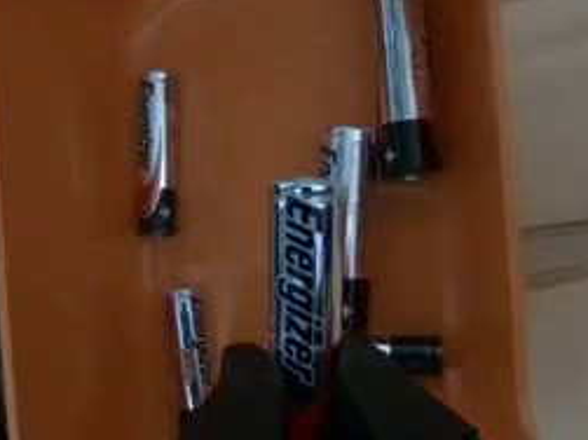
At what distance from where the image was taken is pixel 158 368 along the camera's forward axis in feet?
0.660

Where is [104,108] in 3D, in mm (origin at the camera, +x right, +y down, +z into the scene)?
(-50, -29, 195)

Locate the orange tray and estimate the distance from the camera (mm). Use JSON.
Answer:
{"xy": [64, 104], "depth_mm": 179}

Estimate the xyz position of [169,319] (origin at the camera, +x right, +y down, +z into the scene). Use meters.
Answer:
(-0.034, 0.027, 0.202)

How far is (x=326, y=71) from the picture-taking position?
0.200 metres

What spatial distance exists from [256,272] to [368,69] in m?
0.060

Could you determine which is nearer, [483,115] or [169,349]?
[483,115]

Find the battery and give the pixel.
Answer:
(301, 286)

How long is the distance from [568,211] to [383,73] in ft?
0.185

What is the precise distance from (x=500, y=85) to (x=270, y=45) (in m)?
0.065

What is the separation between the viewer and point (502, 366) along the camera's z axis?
0.590ft

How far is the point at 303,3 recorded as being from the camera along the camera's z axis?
20.1cm

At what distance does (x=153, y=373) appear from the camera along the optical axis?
7.89 inches

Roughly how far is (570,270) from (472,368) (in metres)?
0.034

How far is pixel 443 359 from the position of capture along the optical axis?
0.194m

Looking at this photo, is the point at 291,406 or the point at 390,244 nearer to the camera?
the point at 291,406

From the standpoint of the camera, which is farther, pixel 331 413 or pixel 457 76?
pixel 457 76

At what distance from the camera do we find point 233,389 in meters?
0.088

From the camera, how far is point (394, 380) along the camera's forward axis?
0.297 feet
